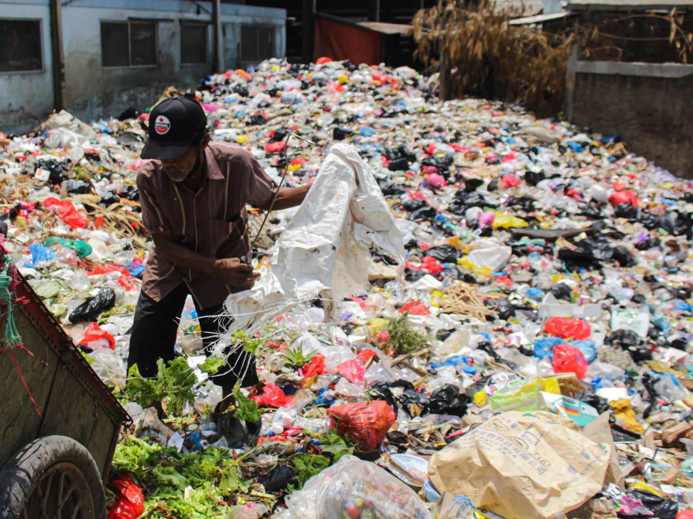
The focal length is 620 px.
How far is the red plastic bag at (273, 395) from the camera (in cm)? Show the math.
Edge pixels: (264, 386), (284, 406)
Physical size ≈ 15.4 cm
Size in the image = sqrt((284 - 264)^2 + (406 - 386)^2) = 28 px
Depth = focal length * physical size / size in the image = 620 * 15.4 / 28 = 341.0 cm
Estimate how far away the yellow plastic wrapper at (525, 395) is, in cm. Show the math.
Edge pixels: (492, 410), (559, 385)
Physical size ≈ 37.6 cm
Size in the image = sqrt((559 - 492)^2 + (410 - 385)^2) = 72 px
Depth = focal length * physical size / size in the image = 620 * 37.6 / 72 = 323.8 cm
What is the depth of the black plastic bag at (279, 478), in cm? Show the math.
Edge pixels: (264, 484), (292, 472)
Physical size ≈ 12.7 cm
Size in the image = sqrt((292 - 264)^2 + (484 - 472)^2) = 30 px
Depth = focal length * physical size / size in the image = 620 * 12.7 / 30 = 262.5 cm
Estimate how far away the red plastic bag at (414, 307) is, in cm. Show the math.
Edge pixels: (398, 309), (430, 312)
Physical size ≈ 23.8 cm
Size in the image = sqrt((430 - 398)^2 + (312 - 309)^2) = 32 px
Depth = focal length * physical size / size in the image = 620 * 23.8 / 32 = 461.1 cm
